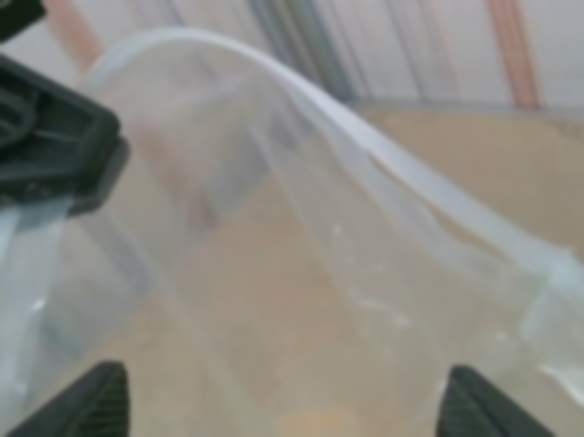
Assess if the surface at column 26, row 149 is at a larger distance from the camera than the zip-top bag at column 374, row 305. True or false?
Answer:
false
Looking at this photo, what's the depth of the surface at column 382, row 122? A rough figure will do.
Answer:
71 cm
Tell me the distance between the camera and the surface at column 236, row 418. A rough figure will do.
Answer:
47 cm
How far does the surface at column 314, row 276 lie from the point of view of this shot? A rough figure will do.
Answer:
56 cm
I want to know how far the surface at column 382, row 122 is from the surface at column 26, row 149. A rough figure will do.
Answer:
64 cm
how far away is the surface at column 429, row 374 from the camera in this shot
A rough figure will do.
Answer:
42 cm
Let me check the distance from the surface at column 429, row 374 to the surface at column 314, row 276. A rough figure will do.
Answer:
16 cm
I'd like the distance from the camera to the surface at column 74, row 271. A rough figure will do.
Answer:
67 cm
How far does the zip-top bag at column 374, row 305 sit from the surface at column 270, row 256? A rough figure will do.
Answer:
15 cm
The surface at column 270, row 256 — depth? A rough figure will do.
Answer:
61 cm
